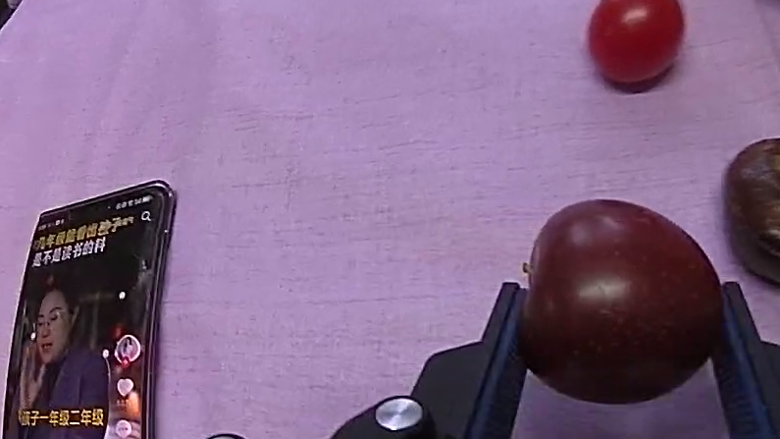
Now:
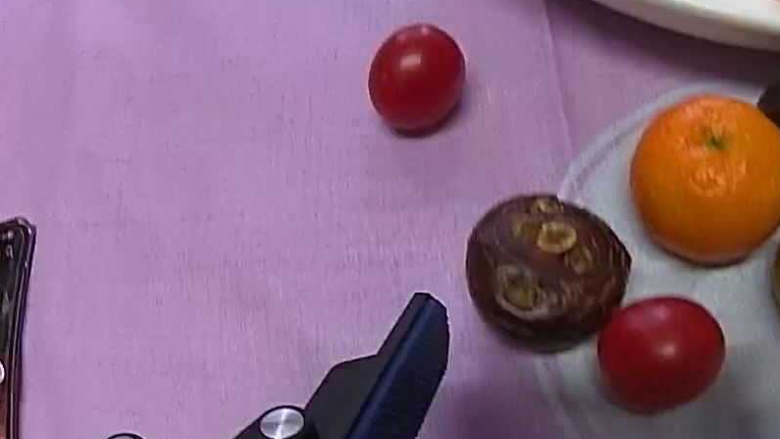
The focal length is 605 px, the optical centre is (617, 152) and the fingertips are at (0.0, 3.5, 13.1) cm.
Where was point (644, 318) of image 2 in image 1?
out of view
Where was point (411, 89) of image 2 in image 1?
[637, 42]
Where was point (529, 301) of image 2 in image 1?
out of view
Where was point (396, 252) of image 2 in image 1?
[635, 200]
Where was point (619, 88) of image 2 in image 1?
out of view
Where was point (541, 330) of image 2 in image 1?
out of view
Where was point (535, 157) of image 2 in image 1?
[758, 109]
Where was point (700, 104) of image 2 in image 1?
out of view
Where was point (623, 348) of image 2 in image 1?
out of view
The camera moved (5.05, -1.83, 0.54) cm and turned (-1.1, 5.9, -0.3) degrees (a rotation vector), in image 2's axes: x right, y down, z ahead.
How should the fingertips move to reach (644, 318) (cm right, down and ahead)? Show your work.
Same point in image 1: out of view, so can't triangulate
Estimated depth ≈ 13.6 cm
Right of the camera = (x − centre x) × depth / focal length = (644 − 617) × 13.6 / 605 = 0.6 cm
Down from the camera = (y − centre y) × depth / focal length = (318 − 152) × 13.6 / 605 = 3.7 cm
From the fingertips = (right, down, depth) − fingertips = (0.6, 3.7, 13.6) − (0.0, 3.5, 13.1) = (0.6, 0.2, 0.5) cm
Would closing now pinch that exact spot? yes
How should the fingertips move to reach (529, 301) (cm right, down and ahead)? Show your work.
Same point in image 1: out of view, so can't triangulate
Estimated depth ≈ 13.7 cm
Right of the camera ≈ -2.1 cm
Down from the camera ≈ 3.5 cm
From the fingertips = (right, down, depth) − fingertips = (-2.1, 3.5, 13.7) − (0.0, 3.5, 13.1) = (-2.1, 0.0, 0.6) cm
Would closing now pinch that exact spot? maybe
